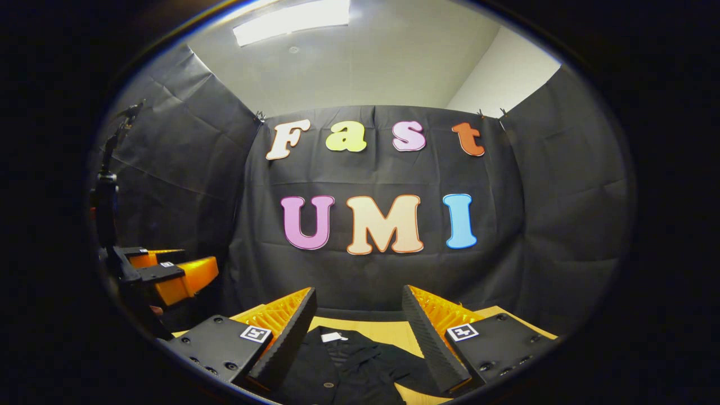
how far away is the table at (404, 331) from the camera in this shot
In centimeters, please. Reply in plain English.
The table at (404, 331) sits 57.4 centimeters from the camera.
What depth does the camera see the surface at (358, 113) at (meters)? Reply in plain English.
The depth of the surface at (358, 113) is 0.992 meters.
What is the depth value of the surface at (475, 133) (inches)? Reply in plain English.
The surface at (475, 133) lies at roughly 33.6 inches from the camera.
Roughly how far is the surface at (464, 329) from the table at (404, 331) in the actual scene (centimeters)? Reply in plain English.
The vector from the surface at (464, 329) to the table at (404, 331) has a length of 67.8 centimeters.
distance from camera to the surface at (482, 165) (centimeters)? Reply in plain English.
From the lens, the surface at (482, 165) is about 81.6 centimeters away.
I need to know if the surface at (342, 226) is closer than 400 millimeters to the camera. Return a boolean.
false
